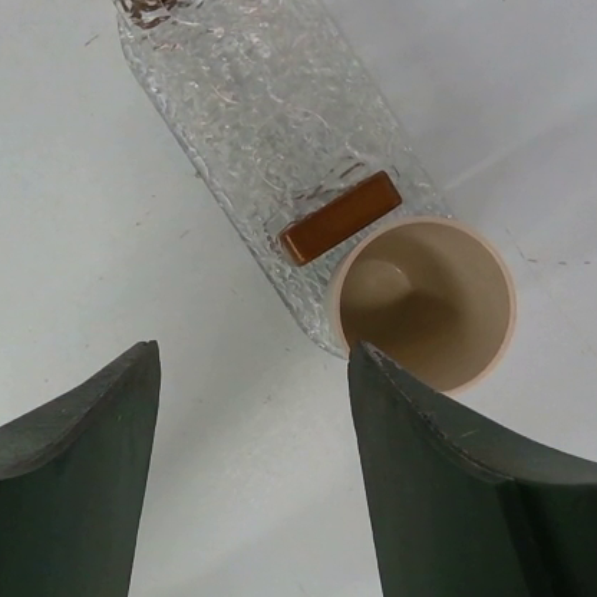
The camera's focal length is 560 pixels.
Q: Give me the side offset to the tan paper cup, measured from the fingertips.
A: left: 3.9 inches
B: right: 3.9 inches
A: B
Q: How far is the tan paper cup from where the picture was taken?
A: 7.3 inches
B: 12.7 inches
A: B
